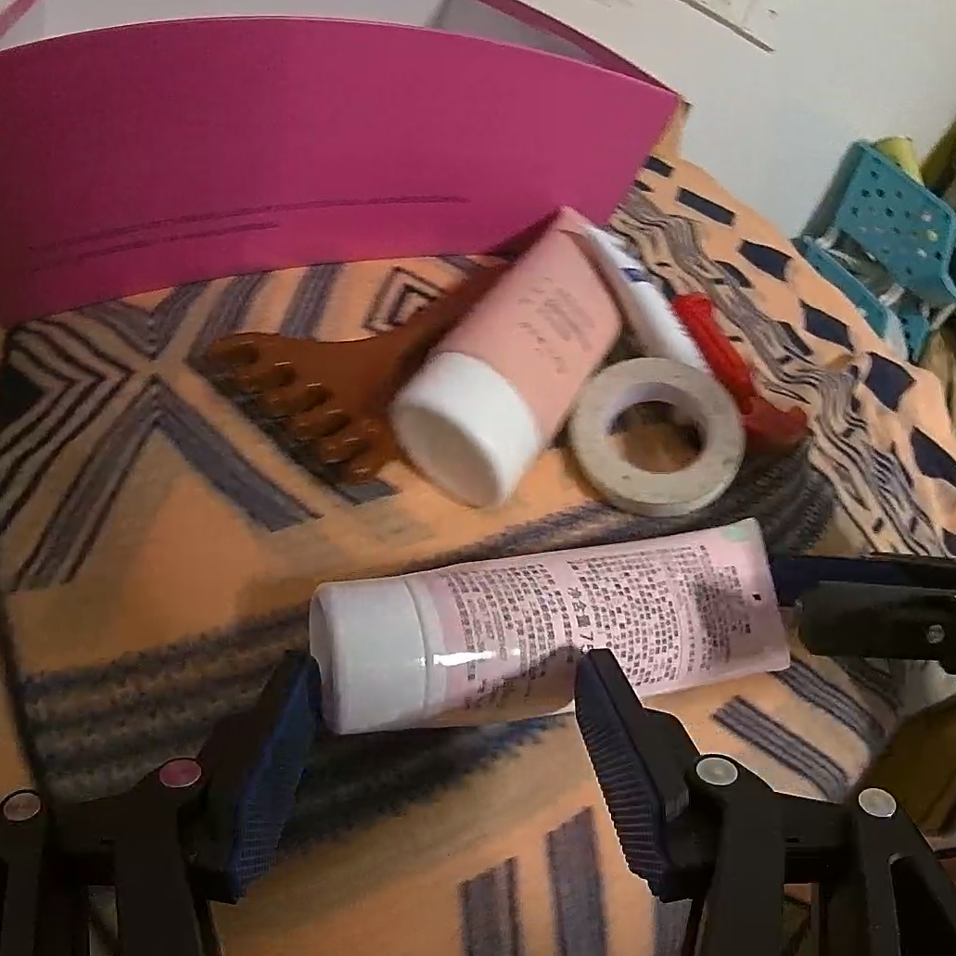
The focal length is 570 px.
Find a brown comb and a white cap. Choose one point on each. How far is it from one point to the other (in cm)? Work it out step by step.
Brown comb: pixel (319, 383), depth ~ 16.6 cm
White cap: pixel (377, 656), depth ~ 10.8 cm
Difference across the image ~ 7.2 cm
Depth difference = 16.6 - 10.8 = 5.8 cm
Distance = sqrt(difference across the image**2 + depth difference**2) = sqrt(7.2**2 + 5.8**2) = 9.2 cm
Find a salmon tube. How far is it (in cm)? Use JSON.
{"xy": [523, 346], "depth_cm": 16.8}
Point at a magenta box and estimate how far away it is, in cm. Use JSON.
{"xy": [300, 151], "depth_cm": 16.5}
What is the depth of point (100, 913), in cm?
8.3
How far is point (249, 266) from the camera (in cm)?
20.1
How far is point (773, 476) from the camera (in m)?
0.219
